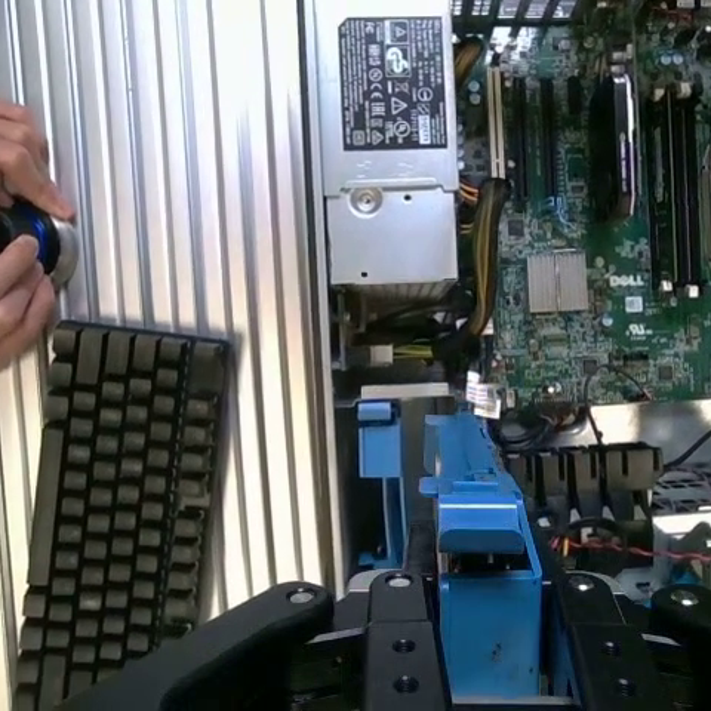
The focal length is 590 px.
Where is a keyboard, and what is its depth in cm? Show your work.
Location: (134, 399)
Opposite edges: (34, 515), (205, 533)
Apparent size = √((205 − 34)² + (533 − 515)²) = 172 px
Actual size ≈ 12.2 cm
Depth = focal length × actual size / apparent size = 590 × 12.2 / 172 = 41.8 cm
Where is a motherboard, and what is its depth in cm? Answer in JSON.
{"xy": [674, 147], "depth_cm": 43.4}
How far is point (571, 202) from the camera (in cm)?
43.9
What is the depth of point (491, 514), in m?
0.125
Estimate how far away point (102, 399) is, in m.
0.416
